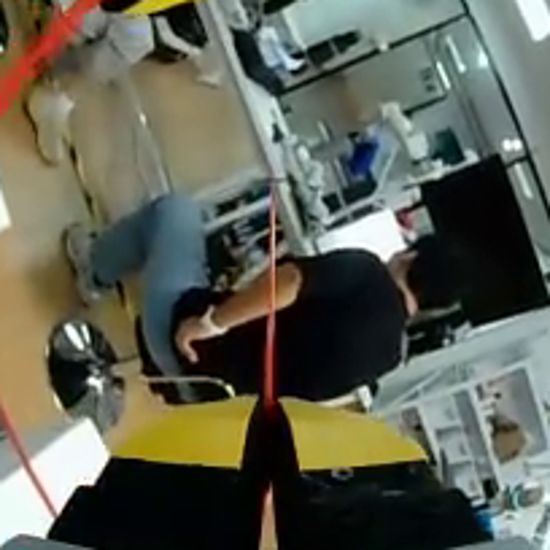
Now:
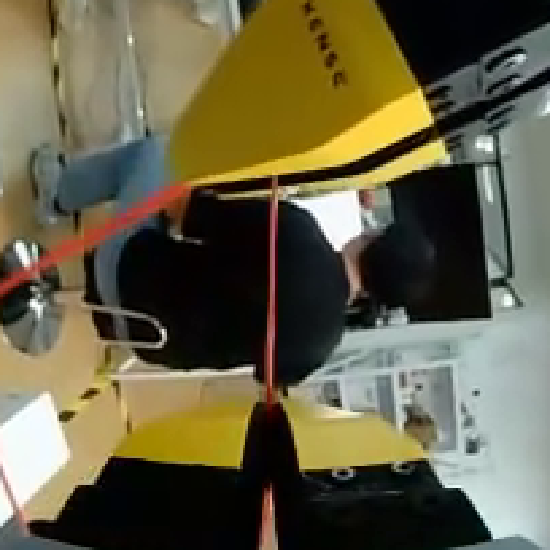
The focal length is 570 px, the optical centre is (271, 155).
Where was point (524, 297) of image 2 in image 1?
out of view
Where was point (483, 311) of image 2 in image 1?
[541, 302]
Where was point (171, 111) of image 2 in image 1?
[195, 174]
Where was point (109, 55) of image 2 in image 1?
[121, 129]
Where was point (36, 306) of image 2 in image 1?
[95, 382]
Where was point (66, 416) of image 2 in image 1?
hidden
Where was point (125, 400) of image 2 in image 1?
hidden
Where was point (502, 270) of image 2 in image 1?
out of view
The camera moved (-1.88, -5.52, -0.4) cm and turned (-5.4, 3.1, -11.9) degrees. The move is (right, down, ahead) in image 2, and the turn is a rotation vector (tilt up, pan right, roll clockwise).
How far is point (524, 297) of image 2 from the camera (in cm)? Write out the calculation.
In image 1: out of view, so can't triangulate
Depth: about 514.2 cm
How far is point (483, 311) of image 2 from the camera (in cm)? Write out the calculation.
In image 1: (541, 302)
Lens distortion: too large to triangulate
Depth: about 199.8 cm
